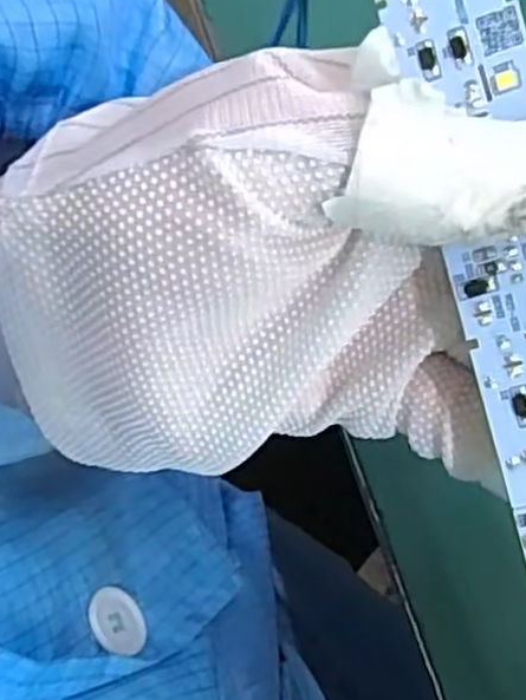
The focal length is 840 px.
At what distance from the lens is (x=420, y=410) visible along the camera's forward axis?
16.5 centimetres

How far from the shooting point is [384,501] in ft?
0.781

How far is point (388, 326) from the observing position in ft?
0.534

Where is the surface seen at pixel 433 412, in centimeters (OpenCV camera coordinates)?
(3.4, 1.2, 16.3)

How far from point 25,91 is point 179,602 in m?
0.148

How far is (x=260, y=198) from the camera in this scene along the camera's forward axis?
13.7 centimetres

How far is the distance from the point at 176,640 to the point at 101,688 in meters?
0.032

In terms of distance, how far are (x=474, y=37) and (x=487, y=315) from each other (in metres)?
0.050

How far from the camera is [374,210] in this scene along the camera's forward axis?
0.443 feet

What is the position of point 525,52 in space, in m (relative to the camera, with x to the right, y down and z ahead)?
(0.046, -0.052, 0.145)

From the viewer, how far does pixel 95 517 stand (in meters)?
0.242

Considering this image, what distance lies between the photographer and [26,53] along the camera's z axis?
183mm

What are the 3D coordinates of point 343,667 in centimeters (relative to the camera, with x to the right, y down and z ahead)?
(3.9, 15.2, 39.8)

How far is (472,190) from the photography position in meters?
0.132

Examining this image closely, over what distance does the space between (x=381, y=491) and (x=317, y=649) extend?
196 mm

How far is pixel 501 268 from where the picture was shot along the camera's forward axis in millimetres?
145

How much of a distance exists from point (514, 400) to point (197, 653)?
0.142 meters

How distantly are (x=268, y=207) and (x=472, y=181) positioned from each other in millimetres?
33
